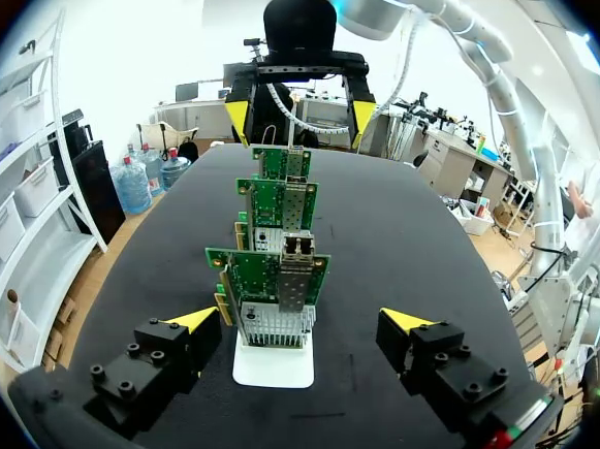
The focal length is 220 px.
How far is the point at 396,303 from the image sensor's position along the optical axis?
256 mm

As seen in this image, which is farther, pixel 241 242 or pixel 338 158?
pixel 338 158

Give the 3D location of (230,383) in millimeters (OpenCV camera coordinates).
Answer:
(-68, 155, 163)

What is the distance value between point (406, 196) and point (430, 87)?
2.983 meters

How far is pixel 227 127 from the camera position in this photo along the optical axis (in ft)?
9.215

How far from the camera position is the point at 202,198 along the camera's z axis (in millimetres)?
400

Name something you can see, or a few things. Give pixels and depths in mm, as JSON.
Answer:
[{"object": "silver network port", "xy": [293, 279], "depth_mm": 101}]

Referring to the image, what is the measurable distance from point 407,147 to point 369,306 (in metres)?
2.377

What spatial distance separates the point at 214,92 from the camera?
2.467m

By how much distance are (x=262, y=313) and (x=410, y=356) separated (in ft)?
0.311

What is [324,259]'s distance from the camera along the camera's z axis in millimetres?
108

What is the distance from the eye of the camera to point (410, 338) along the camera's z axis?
70 mm

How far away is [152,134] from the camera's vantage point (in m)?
1.574

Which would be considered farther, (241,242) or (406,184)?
(406,184)

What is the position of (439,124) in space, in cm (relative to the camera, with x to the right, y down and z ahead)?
(137.7, -100.4, 166.1)

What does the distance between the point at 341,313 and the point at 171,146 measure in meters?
2.130

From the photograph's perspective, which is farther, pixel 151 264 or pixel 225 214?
pixel 225 214

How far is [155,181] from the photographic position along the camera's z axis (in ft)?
5.242
